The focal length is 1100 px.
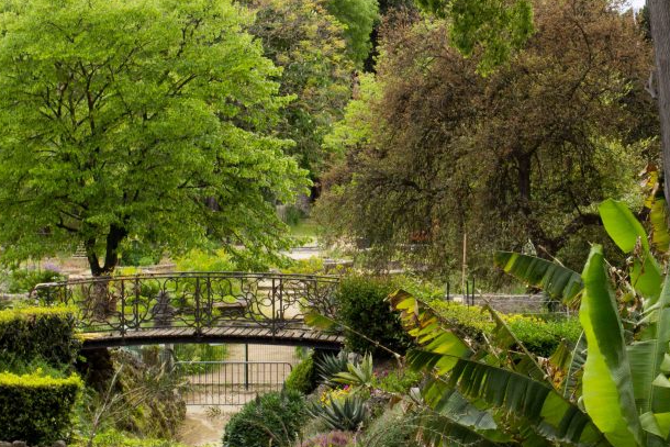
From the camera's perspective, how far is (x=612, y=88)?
21.6 metres

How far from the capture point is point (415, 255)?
76.6 ft

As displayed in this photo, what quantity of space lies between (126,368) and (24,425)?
5777 mm

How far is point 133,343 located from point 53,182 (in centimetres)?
418

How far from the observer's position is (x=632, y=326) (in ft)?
27.0

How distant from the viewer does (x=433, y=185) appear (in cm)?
2291

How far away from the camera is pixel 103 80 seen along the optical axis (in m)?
22.0

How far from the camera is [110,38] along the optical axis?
21584 mm

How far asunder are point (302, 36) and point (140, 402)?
26.5 meters

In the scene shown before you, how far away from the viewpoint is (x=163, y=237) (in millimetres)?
21602

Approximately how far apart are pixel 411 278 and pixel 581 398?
37.5 ft

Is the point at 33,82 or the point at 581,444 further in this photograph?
the point at 33,82

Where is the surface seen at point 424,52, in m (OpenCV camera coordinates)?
(1.88, -3.59, 23.06)

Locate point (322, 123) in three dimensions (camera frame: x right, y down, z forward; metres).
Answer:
(-0.43, -3.35, 36.84)

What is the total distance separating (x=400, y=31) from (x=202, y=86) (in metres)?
5.03

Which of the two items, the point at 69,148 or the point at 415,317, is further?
the point at 69,148

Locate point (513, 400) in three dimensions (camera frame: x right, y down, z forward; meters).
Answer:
(1.17, 1.16, 7.27)

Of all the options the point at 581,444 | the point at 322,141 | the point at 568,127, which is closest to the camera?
the point at 581,444

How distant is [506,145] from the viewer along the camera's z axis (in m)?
20.7

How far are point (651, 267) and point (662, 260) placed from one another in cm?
116

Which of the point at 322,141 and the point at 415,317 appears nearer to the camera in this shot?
the point at 415,317

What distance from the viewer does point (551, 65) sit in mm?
21655

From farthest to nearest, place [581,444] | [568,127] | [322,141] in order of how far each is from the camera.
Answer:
[322,141], [568,127], [581,444]
